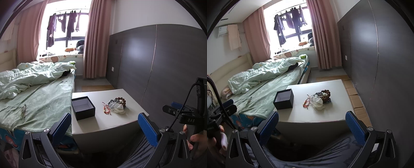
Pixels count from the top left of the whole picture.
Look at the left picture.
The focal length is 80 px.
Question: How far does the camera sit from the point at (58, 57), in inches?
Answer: 62.3 in

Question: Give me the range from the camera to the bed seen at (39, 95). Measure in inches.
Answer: 18.9 in

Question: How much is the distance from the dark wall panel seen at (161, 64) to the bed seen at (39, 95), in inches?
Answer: 44.3 in

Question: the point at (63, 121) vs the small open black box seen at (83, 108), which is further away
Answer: the small open black box seen at (83, 108)

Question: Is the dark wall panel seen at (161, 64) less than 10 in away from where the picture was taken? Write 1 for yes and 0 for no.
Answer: 0

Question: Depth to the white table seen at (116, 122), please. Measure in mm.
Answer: 368 mm

